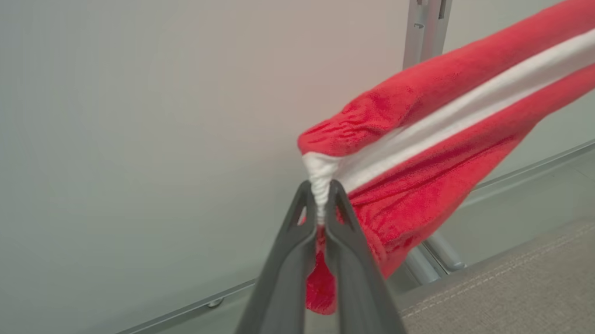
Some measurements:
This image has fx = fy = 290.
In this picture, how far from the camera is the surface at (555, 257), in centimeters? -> 18 cm
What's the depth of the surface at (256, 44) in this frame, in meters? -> 0.28 m
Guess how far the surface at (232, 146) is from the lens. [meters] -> 0.34 m
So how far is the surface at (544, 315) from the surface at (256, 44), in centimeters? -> 30 cm
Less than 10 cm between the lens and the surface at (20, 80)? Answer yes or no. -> no
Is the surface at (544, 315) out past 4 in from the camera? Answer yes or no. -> yes
